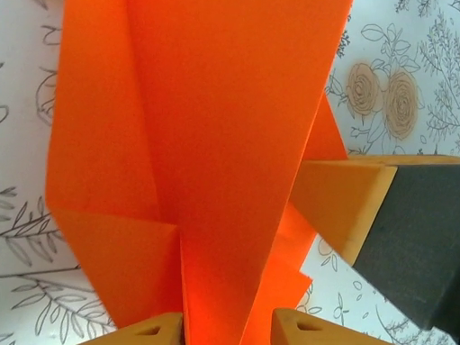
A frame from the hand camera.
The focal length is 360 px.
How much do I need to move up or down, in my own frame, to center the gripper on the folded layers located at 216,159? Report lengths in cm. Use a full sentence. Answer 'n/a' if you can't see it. In the end effector's frame, the folded layers located at 216,159's up/down displacement from the approach line is 4.0 cm up.
